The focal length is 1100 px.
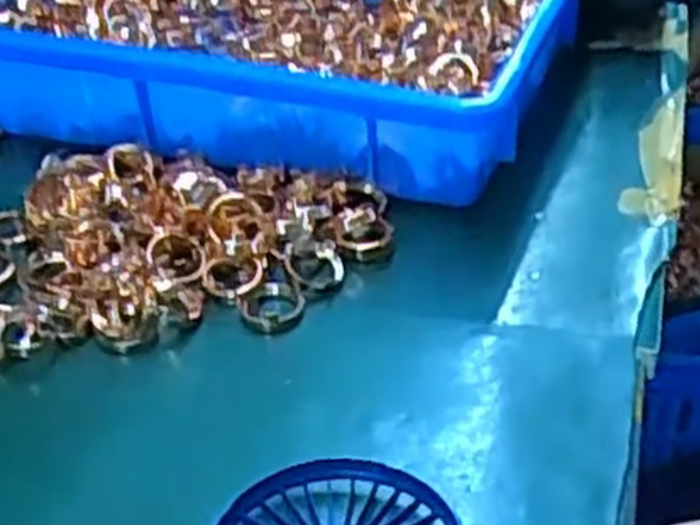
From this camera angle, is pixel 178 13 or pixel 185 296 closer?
pixel 185 296

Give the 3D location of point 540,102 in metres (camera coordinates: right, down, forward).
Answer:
(0.109, -0.091, 0.642)

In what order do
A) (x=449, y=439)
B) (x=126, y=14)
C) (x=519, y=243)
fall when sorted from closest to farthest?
1. (x=449, y=439)
2. (x=519, y=243)
3. (x=126, y=14)

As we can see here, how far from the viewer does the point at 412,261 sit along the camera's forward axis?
0.50 m

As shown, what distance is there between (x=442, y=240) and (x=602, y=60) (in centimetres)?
22.5

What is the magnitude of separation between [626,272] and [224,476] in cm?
20.9

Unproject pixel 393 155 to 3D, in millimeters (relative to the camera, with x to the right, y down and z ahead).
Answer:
(20, -49, 522)

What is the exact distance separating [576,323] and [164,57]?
22.2cm

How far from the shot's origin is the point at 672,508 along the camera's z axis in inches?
38.70

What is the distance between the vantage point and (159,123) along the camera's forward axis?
54.8cm

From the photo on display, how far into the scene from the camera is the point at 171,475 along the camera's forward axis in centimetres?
39.8

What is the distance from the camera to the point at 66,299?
0.46 metres

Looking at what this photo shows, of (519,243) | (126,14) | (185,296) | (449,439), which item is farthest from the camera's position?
(126,14)

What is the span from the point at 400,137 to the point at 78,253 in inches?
5.98

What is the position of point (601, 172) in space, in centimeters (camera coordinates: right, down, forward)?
(13.0, -4.6, 57.5)

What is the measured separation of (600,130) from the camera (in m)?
0.61

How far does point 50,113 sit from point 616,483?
343mm

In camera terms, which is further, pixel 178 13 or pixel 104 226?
pixel 178 13

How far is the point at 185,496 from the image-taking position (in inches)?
15.33

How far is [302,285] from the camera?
1.575 feet

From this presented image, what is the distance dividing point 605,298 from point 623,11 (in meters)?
0.27

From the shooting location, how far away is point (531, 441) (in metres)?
0.41

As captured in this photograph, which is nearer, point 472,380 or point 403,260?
point 472,380
